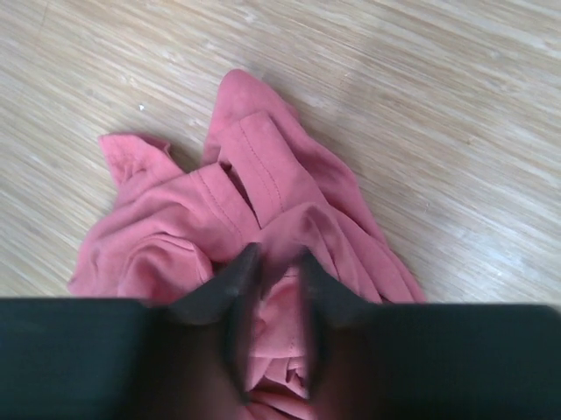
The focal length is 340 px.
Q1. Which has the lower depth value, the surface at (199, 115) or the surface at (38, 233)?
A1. the surface at (199, 115)

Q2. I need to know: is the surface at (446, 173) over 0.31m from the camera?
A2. no

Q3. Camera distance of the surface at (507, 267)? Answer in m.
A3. about 0.186m

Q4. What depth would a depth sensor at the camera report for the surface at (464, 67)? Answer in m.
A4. about 0.174m

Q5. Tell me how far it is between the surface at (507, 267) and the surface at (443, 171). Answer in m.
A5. about 0.063m

